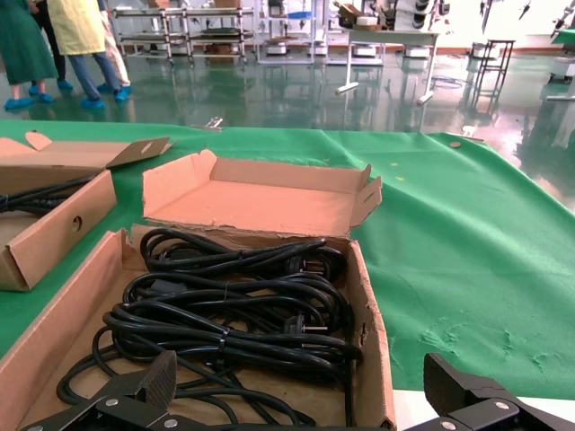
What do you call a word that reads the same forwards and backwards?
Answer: A palindrome
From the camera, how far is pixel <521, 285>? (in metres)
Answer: 0.34m.
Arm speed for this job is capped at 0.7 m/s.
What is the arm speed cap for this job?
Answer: 0.7 m/s
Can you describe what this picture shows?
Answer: Bundled black cables with plugs lie in an open cardboard box on a green surface, with another box to the left and people wearing blue shoe covers in the workshop-like room behind.
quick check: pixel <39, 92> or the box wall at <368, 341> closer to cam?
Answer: The box wall at <368, 341>.
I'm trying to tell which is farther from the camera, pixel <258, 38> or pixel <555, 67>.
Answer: Pixel <258, 38>.
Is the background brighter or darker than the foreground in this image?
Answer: The far background is brighter, with some areas near the top washed out.
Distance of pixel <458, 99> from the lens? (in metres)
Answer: 3.29m.
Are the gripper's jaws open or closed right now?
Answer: The gripper is open, with a wide gap between its two jaws.
